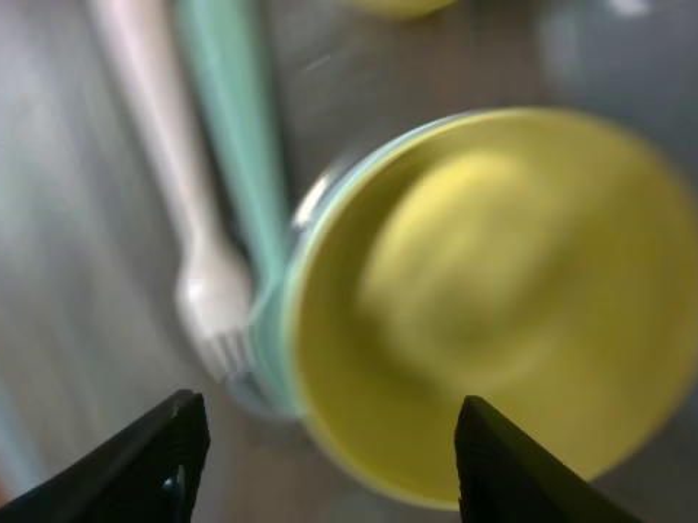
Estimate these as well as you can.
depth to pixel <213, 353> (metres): 0.195
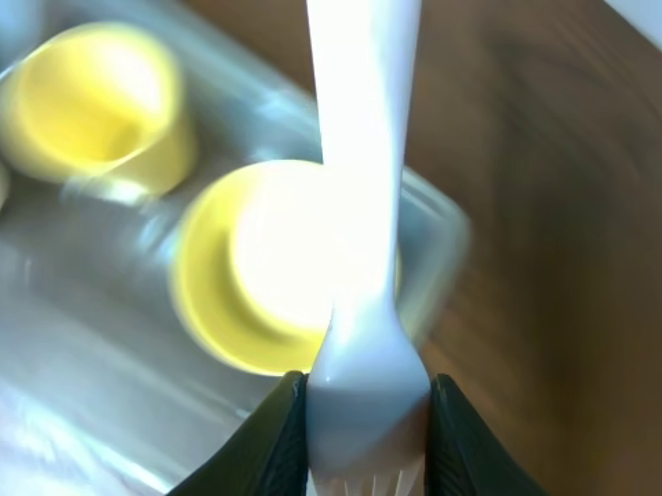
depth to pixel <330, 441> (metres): 0.082
